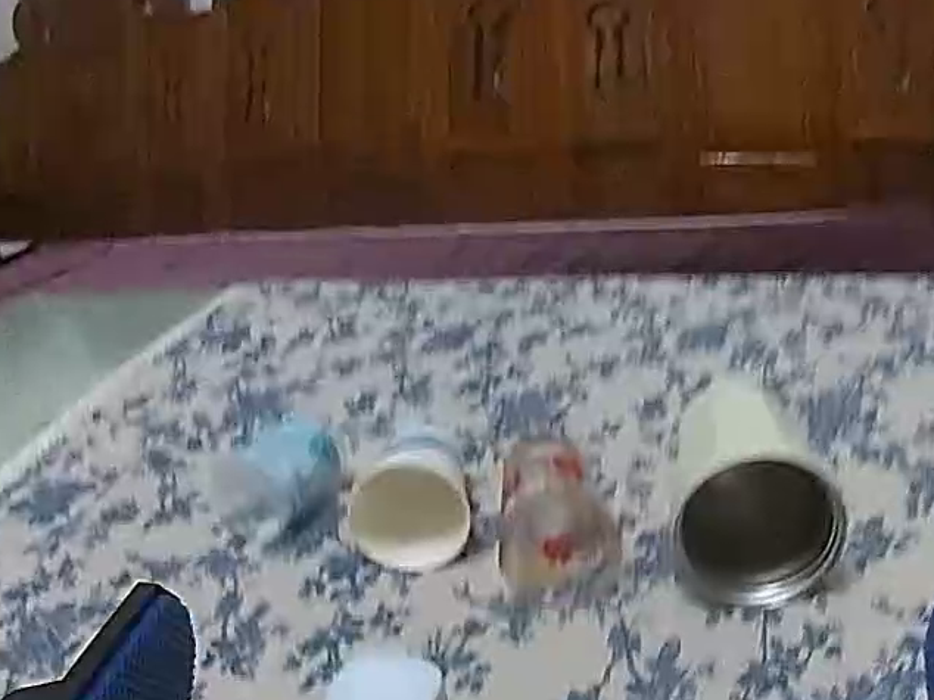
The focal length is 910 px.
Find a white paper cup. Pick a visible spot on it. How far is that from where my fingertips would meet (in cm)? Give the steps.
Where the fingertips would meet: at (567, 594), depth ≈ 12.9 cm
White paper cup: at (413, 510), depth ≈ 51.7 cm
Ahead = object depth - fingertip depth = 51.7 - 12.9 = 38.8 cm
Right of the fingertips ≈ -8.6 cm
Down from the fingertips ≈ 6.0 cm
Straight-line distance = sqrt(ahead^2 + right^2 + down^2) = sqrt(38.8^2 + (-8.6)^2 + 6.0^2) = 40.2 cm
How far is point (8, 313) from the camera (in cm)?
108.0
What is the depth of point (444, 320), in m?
0.887
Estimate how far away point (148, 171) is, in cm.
179.4
